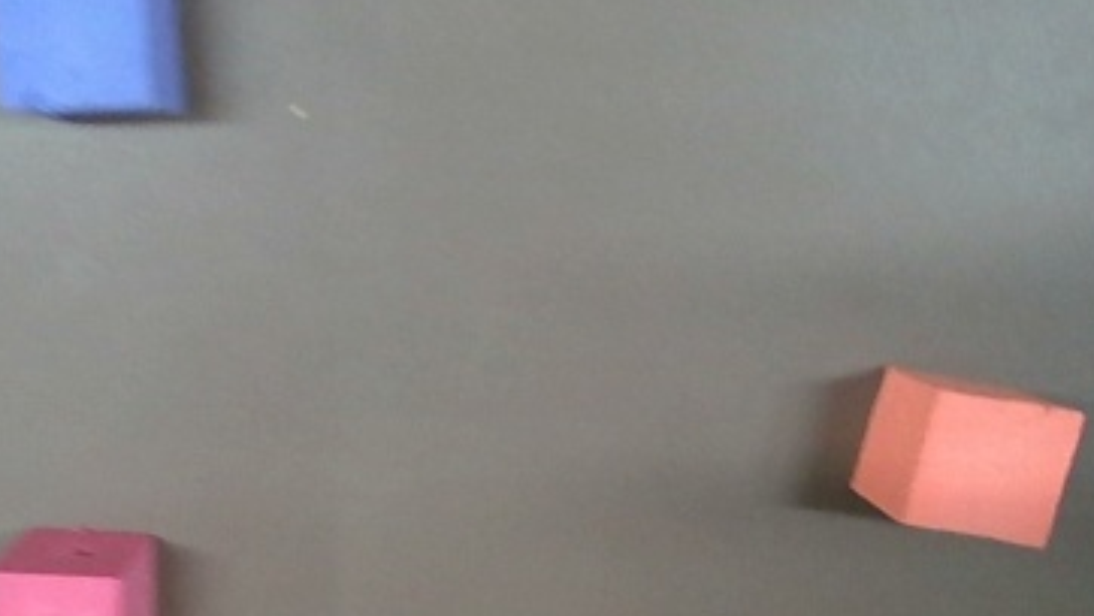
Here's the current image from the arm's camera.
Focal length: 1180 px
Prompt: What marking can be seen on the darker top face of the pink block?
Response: There is a small dark mark on that face.

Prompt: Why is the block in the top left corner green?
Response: The block in the top left corner is actually blue, not green.

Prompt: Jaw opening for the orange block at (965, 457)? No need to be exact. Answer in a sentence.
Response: The physical width of the orange block at (965, 457) comes out to 0.06 metres.

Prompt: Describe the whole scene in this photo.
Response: Three colored blocks sit far apart on a plain gray surface. A blue one is cut off at the top left, a pink one is cut off at the bottom left, and an orange-coral one is on the right. The middle of the surface is empty.

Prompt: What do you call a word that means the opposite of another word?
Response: An antonym

